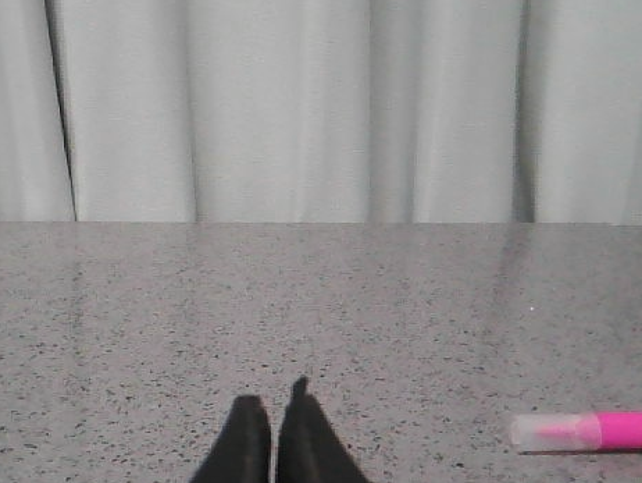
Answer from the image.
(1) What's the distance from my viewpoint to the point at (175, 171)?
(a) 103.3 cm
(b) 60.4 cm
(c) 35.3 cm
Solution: b
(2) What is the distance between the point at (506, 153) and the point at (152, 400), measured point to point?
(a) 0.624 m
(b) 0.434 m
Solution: b
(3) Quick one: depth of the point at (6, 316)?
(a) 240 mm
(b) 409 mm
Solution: b
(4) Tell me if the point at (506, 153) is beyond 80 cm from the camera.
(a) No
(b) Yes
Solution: a
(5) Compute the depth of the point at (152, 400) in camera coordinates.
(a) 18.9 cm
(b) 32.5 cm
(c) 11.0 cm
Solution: b
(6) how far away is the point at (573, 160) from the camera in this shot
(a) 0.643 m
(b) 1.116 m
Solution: a
